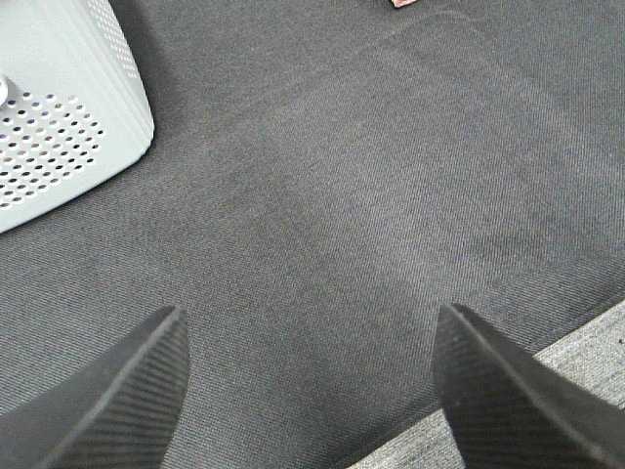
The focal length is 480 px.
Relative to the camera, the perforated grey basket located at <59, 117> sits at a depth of 34 cm.
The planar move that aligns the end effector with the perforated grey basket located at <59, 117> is 17 cm to the left and 1 cm up.
